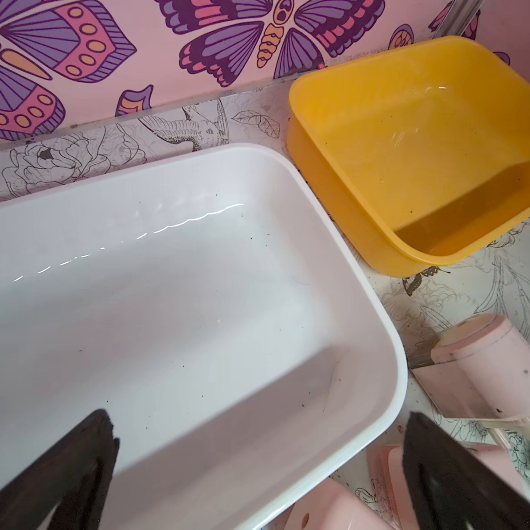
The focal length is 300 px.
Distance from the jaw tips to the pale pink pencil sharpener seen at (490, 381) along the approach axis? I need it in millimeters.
86 mm

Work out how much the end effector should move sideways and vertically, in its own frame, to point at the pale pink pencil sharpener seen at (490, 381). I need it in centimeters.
16.1 cm to the right; 7.6 cm down

